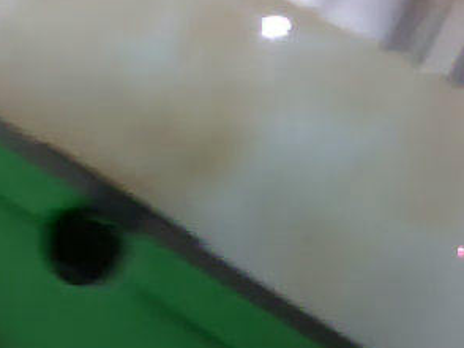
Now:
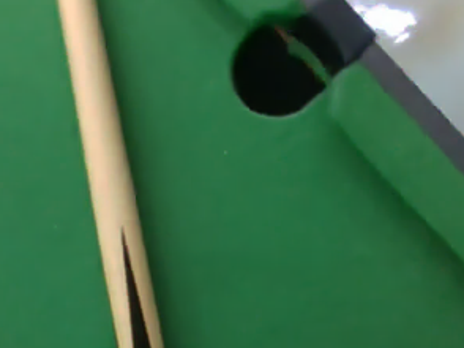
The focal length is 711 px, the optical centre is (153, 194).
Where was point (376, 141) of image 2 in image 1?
[173, 291]
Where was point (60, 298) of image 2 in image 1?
out of view
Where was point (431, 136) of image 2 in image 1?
[213, 276]
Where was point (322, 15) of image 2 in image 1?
[98, 201]
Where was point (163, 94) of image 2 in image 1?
out of view
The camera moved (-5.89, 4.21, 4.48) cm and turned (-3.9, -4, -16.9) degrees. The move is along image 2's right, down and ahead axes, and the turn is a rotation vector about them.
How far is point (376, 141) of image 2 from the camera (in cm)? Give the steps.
Match in image 1: (173, 291)
Lens distortion: small
Without the rotation = (173, 291) rotated by (3.9, 4, 16.9) degrees = (200, 252)
Shift in x = 200 - 376 = -176 px
Pixels from centre = 200 - 153 = 47 px
Depth = (focal length × move right - pixels from centre × move ahead) / shift = (711 × (-5.89) - 47 × 4.48) / (-176) = (-4187.79 - 210.56) / (-176) = -4398.35 / (-176) = 25.0 cm
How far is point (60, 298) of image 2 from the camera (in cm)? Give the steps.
Match in image 1: out of view, so can't triangulate
Depth by eye ≈ 27.3 cm
